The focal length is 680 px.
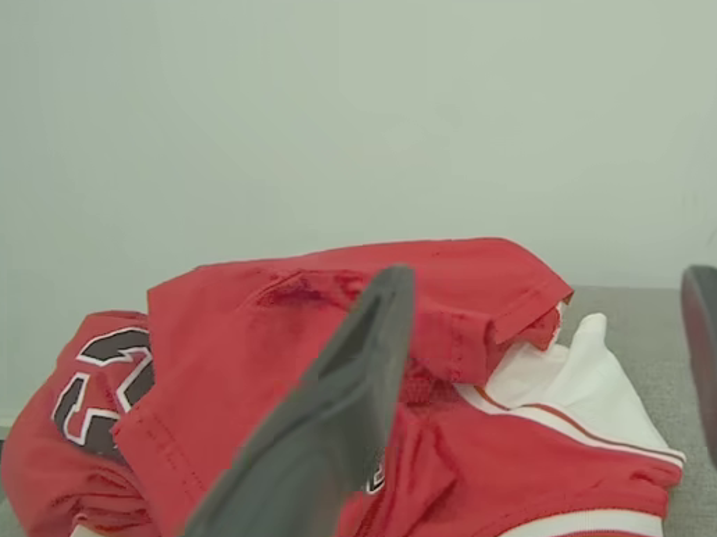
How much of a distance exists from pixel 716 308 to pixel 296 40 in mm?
580

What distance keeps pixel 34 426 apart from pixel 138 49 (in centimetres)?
41.8

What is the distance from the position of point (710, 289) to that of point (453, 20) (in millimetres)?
532

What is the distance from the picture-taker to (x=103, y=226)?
0.75 metres

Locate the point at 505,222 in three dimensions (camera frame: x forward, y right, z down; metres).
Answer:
(0.626, 0.138, -0.043)

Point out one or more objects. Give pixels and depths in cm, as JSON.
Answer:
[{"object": "jersey", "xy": [513, 486], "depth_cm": 27.0}]

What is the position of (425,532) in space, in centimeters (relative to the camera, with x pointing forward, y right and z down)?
(26.3, 2.6, 10.3)

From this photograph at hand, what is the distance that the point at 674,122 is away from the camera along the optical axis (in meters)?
0.55

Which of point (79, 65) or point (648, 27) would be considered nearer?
point (648, 27)

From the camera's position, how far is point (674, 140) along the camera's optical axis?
0.55m

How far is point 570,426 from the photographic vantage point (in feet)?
0.98

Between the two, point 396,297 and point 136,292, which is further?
point 136,292

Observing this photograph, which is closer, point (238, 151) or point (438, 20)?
point (438, 20)

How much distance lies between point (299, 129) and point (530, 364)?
36.9cm

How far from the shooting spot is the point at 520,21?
55.8 centimetres

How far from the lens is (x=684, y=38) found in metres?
0.52

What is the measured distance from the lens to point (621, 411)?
12.51 inches

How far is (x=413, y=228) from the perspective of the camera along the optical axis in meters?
0.65
